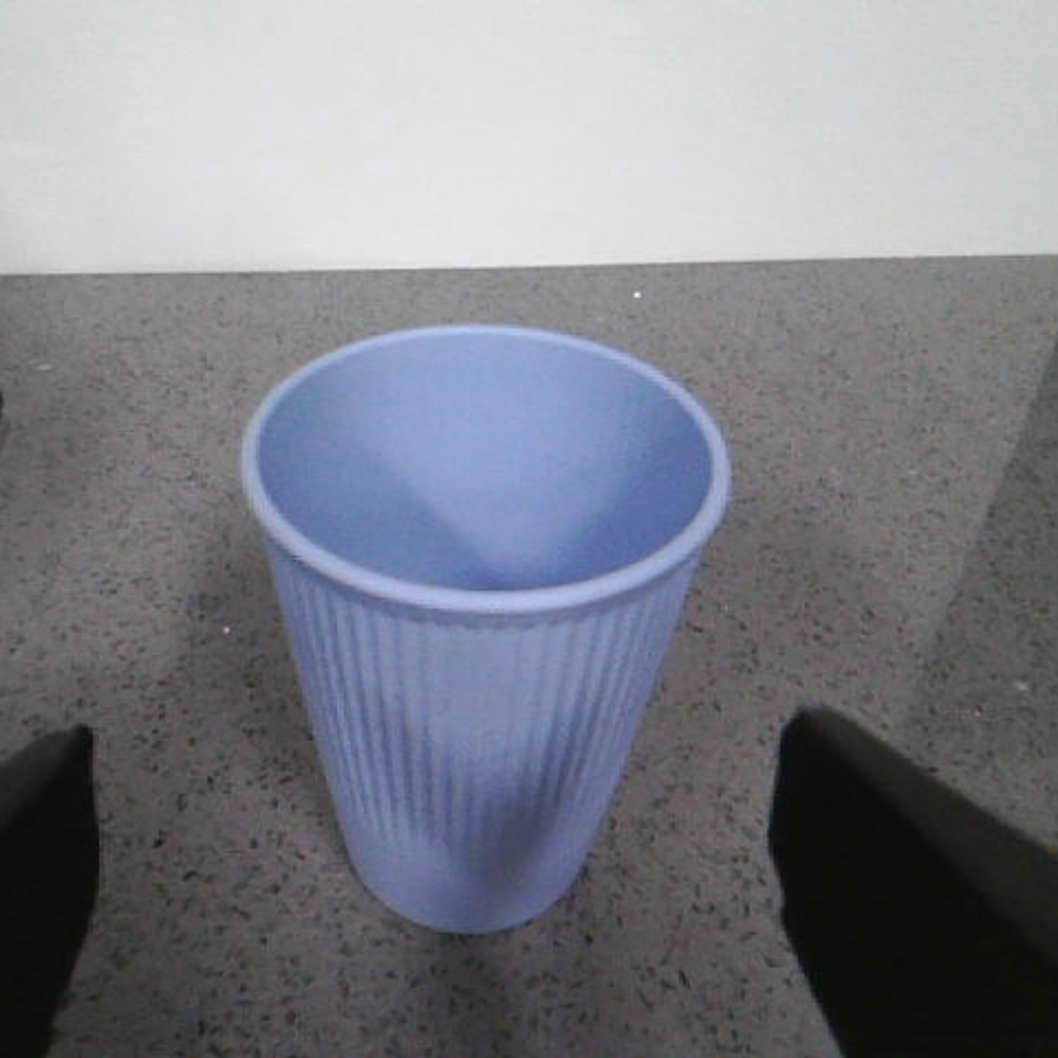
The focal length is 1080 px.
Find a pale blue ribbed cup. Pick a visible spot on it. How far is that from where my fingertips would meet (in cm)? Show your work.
Where the fingertips would meet: at (449, 798), depth ≈ 11.7 cm
Pale blue ribbed cup: at (490, 505), depth ≈ 23.4 cm
Ahead = object depth - fingertip depth = 23.4 - 11.7 = 11.7 cm
Right of the fingertips ≈ 1.0 cm
Down from the fingertips ≈ -3.2 cm
Total distance = sqrt(ahead^2 + right^2 + down^2) = sqrt(11.7^2 + 1.0^2 + (-3.2)^2) = 12.2 cm
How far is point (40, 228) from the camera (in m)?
0.452
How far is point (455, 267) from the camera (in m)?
0.477
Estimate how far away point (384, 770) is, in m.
0.195
